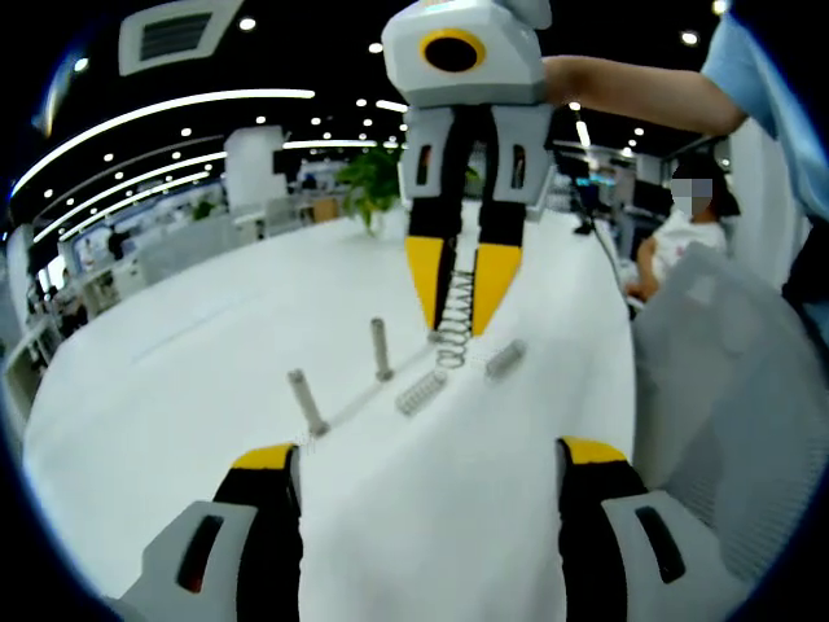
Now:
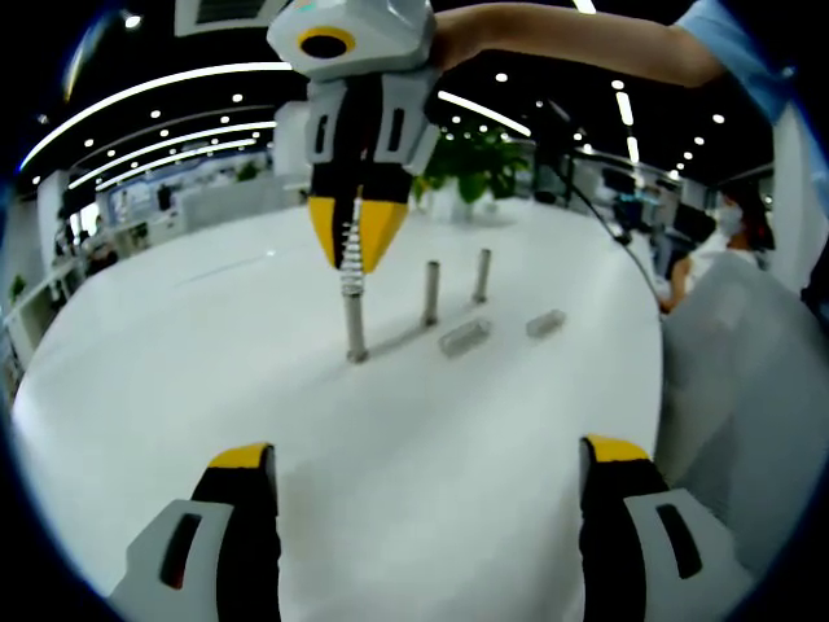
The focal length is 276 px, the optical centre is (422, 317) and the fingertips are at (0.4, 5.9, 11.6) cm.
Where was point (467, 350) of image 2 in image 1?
[426, 406]
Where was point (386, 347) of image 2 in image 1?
[345, 414]
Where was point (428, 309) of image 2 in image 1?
[380, 368]
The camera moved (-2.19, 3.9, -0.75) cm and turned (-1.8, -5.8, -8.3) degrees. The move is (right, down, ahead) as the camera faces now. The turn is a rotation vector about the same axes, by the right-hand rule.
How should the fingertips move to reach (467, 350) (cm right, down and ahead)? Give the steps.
In image 1: (426, 406)
Lens distortion: small
With the camera's turn undone = (426, 406) rotated by (1.8, 5.8, 8.3) degrees = (442, 399)
Parallax in y = 399 - 350 = 49 px
Pixels from centre = 399 - 317 = 82 px
Depth = (focal length * move down - pixels from centre * move ahead) / parallax = (276 * 3.9 - 82 * (-0.75)) / 49 = (1076.4 - (-61.5)) / 49 = 1137.9 / 49 = 23.2 cm
Right of the camera = (x - centre x) * depth / focal length = (467 - 422) * 23.2 / 276 = 3.8 cm
Down from the camera = (y - centre y) * depth / focal length = (350 - 317) * 23.2 / 276 = 2.8 cm
From the fingertips = (right, down, depth) - fingertips = (3.8, 2.8, 23.2) - (0.4, 5.9, 11.6) = (3.4, -3.1, 11.6) cm
Between the fingers? no
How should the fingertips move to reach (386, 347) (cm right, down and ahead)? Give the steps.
In image 1: (345, 414)
Lens distortion: too large to triangulate
Estimated depth ≈ 22.1 cm
Right of the camera = (x - centre x) * depth / focal length = (386 - 422) * 22.1 / 276 = -2.9 cm
Down from the camera = (y - centre y) * depth / focal length = (347 - 317) * 22.1 / 276 = 2.4 cm
From the fingertips = (right, down, depth) - fingertips = (-2.9, 2.4, 22.1) - (0.4, 5.9, 11.6) = (-3.3, -3.5, 10.5) cm
Between the fingers? no
